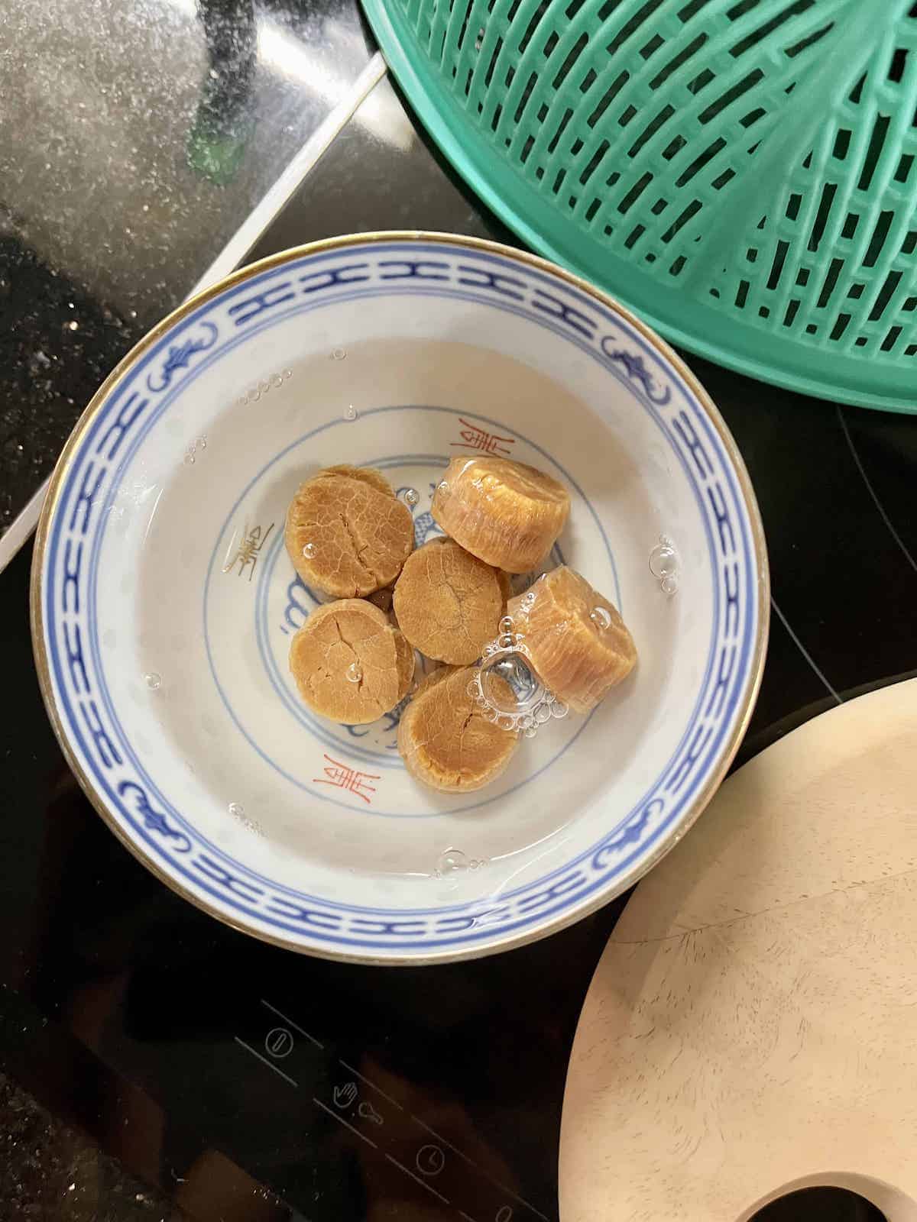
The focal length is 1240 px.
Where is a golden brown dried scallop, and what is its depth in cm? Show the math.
Position in the image: (574, 638)
Opposite edges: (538, 578), (605, 693)
Apparent span = √((605 − 538)² + (693 − 578)²) = 133 px
True span ≈ 2.9 cm
Depth = focal length × true span / apparent span = 1240 × 2.9 / 133 = 27.0 cm
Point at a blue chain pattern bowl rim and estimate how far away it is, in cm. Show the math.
Position in the image: (623, 830)
Opposite edges: (336, 958), (526, 256)
Apparent span = √((526 − 336)² + (958 − 256)²) = 727 px
True span ≈ 14.7 cm
Depth = focal length × true span / apparent span = 1240 × 14.7 / 727 = 25.1 cm
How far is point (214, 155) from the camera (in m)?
0.29
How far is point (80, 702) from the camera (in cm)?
25.4
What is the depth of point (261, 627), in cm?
29.0
